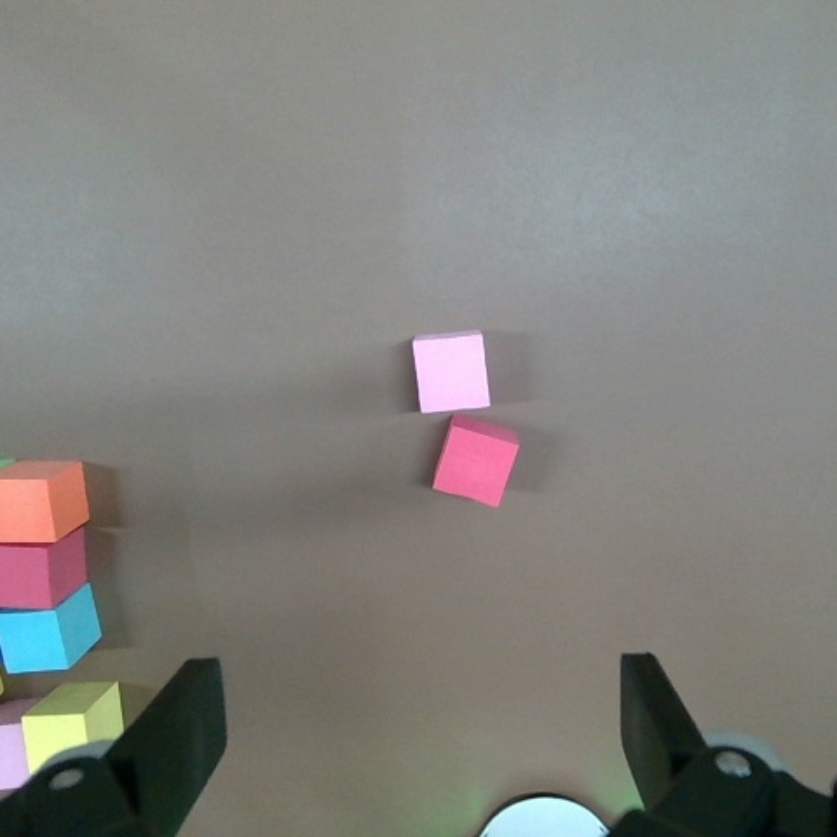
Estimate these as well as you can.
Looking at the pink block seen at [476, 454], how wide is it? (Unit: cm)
6.0 cm
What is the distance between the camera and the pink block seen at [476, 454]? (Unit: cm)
58.3 cm
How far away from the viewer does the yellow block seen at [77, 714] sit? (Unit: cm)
63.3 cm
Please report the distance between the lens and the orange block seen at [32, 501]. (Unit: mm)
591 mm
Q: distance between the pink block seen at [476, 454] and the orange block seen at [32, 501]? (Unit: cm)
39.5 cm
